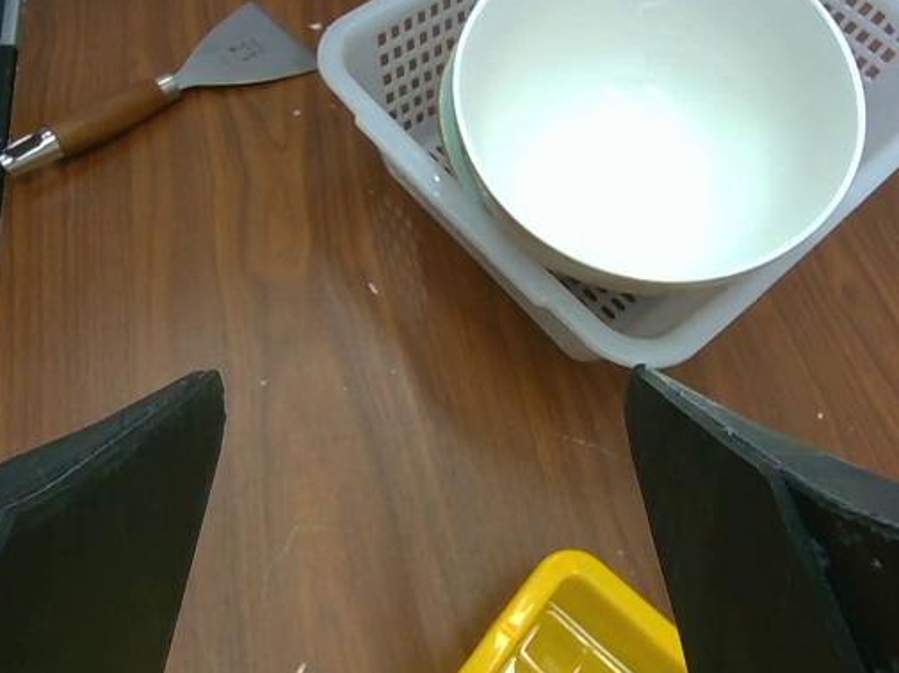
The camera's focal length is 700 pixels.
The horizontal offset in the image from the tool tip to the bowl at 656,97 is 12.2cm to the right.
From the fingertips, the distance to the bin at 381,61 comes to 31.6cm.
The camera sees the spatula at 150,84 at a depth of 47.5cm.
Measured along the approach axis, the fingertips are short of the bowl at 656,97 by 24.1cm.
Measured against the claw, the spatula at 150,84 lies left.
